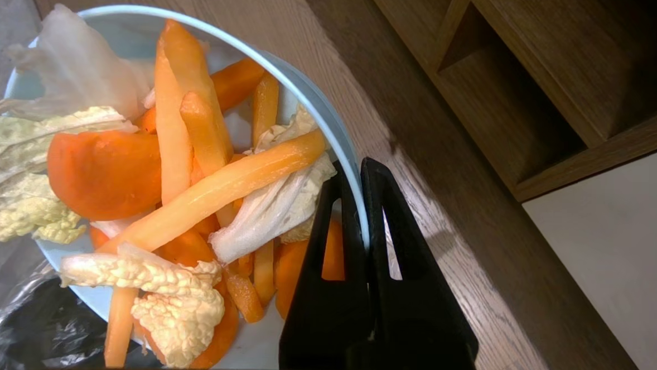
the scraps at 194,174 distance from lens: 4.6 inches.
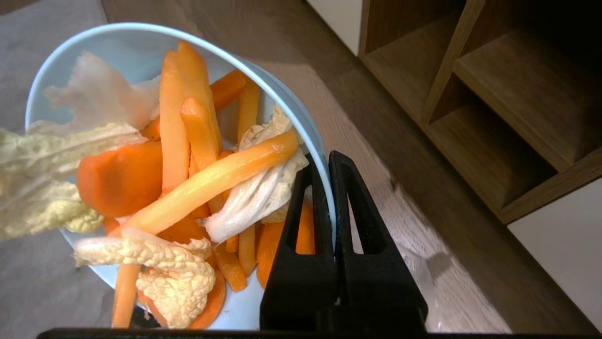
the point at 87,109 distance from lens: 4.8 inches.
